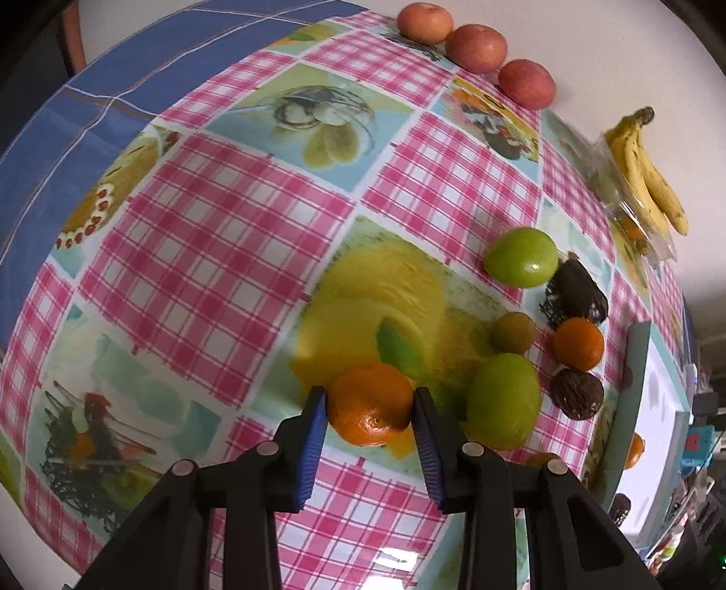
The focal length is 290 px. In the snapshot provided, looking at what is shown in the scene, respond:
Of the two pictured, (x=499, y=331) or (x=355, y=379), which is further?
(x=499, y=331)

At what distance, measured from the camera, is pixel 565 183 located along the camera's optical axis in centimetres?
23.0

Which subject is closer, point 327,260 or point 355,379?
point 355,379

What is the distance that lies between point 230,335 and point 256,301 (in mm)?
20

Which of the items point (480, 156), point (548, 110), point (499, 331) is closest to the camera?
point (499, 331)

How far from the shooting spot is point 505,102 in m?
0.260

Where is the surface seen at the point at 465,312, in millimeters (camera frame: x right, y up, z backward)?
(58, -10, -155)

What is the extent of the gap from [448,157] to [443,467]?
0.648 ft

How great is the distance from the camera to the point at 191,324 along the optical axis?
0.116m

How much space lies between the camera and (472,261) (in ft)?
0.548

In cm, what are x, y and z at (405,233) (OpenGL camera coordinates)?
(2.4, 3.4, -15.8)

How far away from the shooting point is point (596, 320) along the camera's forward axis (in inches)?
5.98

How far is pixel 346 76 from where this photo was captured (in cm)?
19.2

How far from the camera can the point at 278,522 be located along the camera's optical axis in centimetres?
9.9

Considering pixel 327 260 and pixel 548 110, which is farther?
pixel 548 110

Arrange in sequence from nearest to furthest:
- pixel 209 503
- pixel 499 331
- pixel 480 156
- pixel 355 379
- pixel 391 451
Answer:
pixel 209 503
pixel 355 379
pixel 391 451
pixel 499 331
pixel 480 156

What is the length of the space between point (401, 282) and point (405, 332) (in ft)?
0.085

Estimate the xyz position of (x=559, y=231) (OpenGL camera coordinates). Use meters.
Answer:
(0.168, 0.058, -0.203)

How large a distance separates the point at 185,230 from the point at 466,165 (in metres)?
0.192

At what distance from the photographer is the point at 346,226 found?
15.0 centimetres

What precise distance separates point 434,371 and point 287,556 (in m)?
0.124

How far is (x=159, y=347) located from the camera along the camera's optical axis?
0.357 ft

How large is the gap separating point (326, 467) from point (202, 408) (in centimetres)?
6.2
